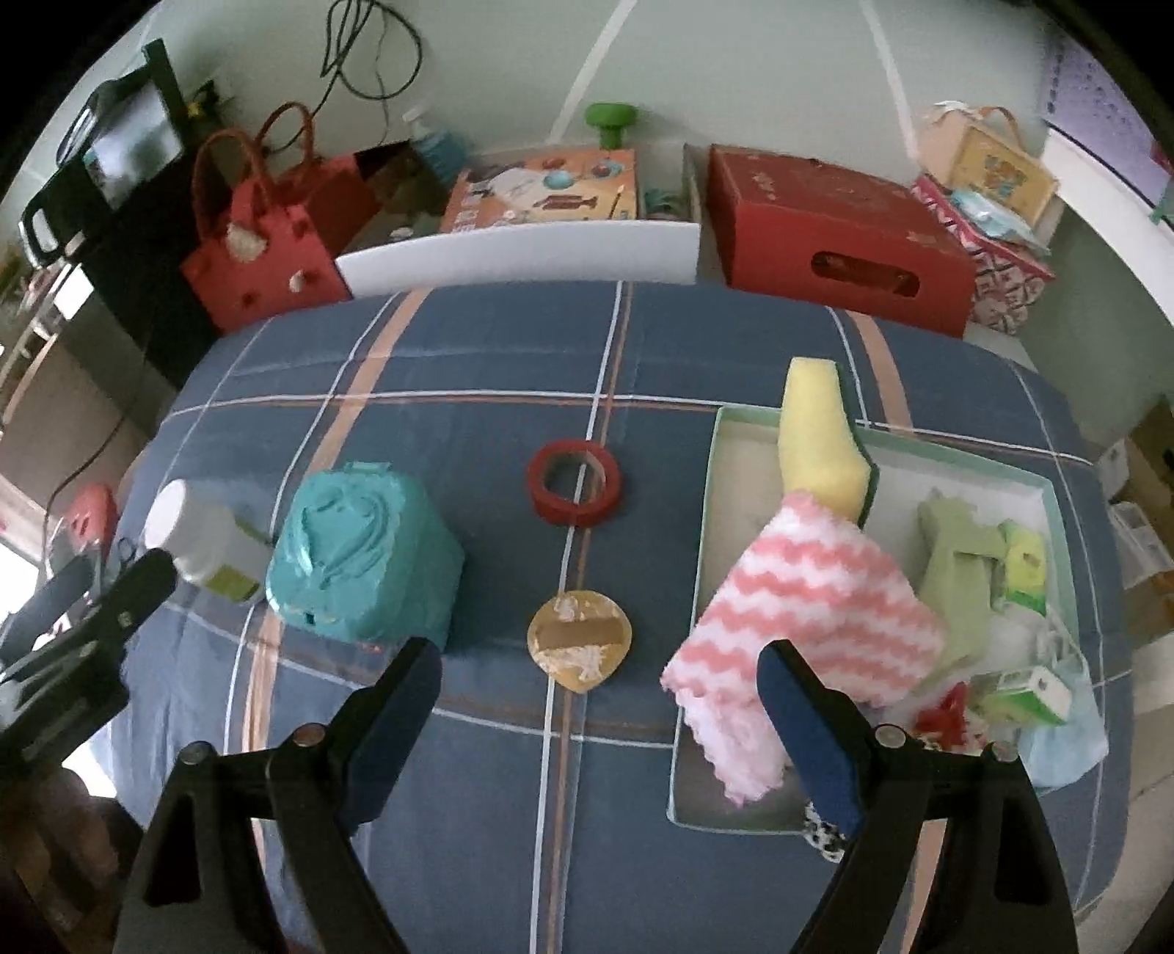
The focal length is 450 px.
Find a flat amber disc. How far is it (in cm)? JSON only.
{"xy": [579, 632], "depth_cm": 22.1}
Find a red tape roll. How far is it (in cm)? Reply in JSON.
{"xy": [575, 481], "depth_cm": 28.1}
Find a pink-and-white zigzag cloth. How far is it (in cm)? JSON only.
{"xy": [799, 602], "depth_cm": 15.9}
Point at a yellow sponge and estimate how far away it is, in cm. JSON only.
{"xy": [818, 447], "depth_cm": 18.0}
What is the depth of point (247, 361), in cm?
38.2
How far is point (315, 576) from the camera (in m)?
0.17
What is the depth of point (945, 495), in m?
0.25
